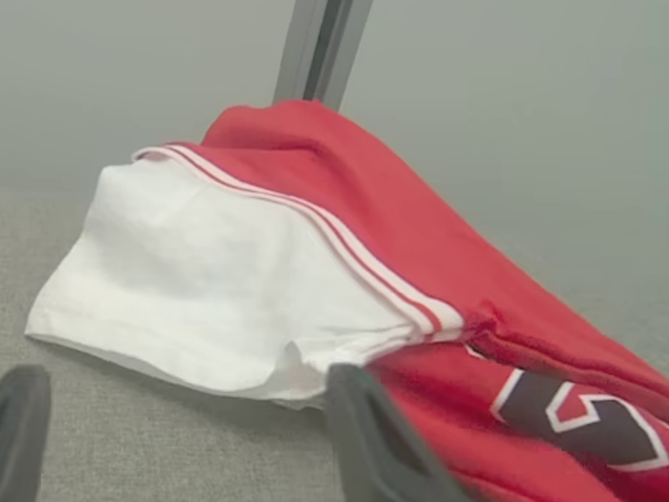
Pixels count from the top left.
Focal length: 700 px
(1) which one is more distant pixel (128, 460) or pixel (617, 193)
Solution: pixel (617, 193)
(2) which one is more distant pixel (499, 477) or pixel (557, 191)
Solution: pixel (557, 191)
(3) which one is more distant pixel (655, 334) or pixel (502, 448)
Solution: pixel (655, 334)
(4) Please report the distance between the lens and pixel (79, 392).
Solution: about 234 millimeters
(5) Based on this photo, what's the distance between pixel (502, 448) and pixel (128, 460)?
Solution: about 119 millimeters
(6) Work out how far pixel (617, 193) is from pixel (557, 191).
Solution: about 75 millimeters
